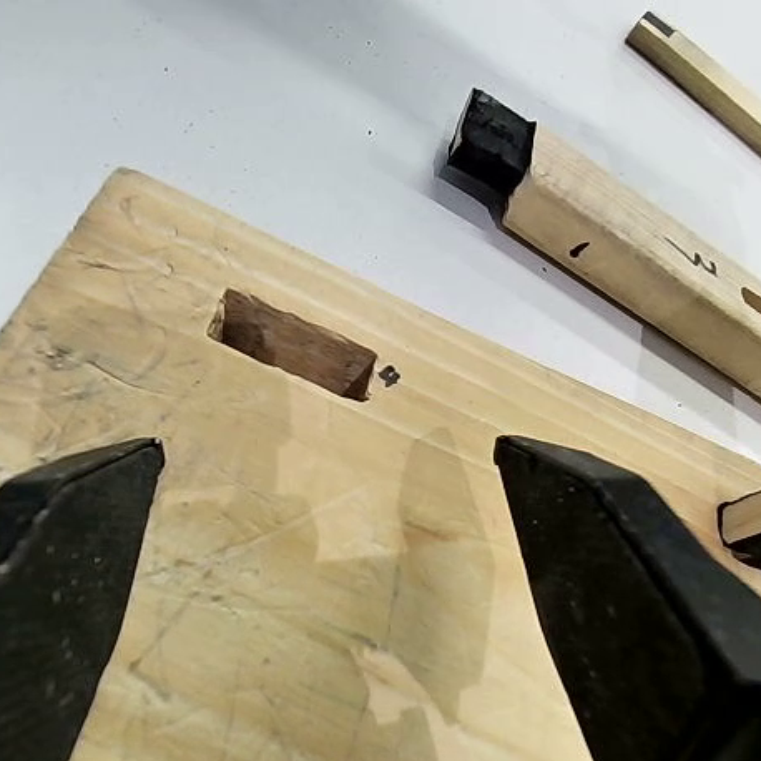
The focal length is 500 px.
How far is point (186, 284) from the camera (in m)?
0.119
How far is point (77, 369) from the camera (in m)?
0.105
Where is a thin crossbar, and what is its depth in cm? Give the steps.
Position in the image: (730, 100)
Edge pixels: (721, 122), (748, 90)
Size in the image = √((748 - 721)² + (122 - 90)²) = 42 px
Real size ≈ 2.5 cm
Distance = focal length · real size / size in the image = 500 · 2.5 / 42 = 29.8 cm
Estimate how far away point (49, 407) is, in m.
0.101
